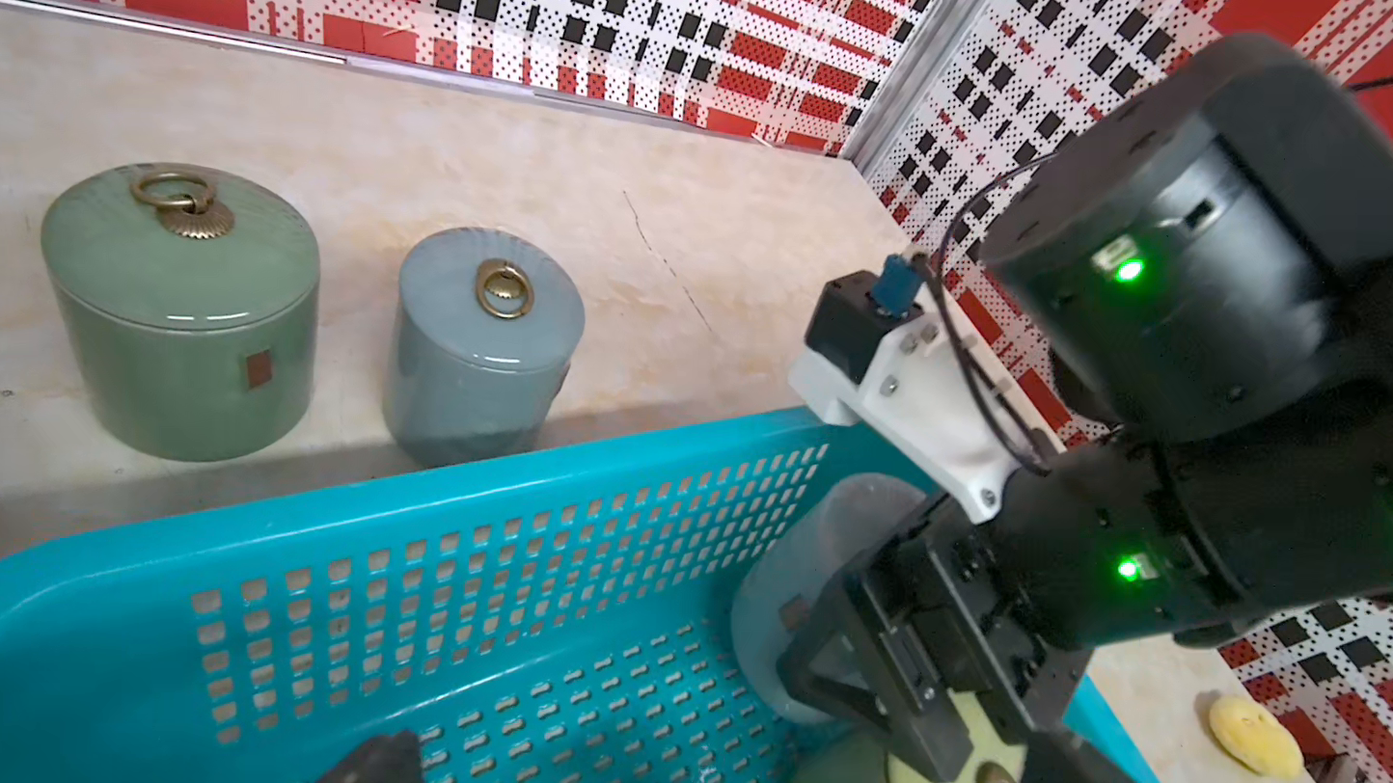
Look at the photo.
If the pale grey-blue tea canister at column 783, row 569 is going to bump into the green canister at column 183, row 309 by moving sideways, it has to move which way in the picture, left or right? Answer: Left
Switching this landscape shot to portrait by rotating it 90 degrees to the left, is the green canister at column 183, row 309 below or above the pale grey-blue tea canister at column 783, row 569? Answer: Below
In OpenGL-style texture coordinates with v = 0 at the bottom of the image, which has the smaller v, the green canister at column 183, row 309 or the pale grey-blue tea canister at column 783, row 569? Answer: The pale grey-blue tea canister
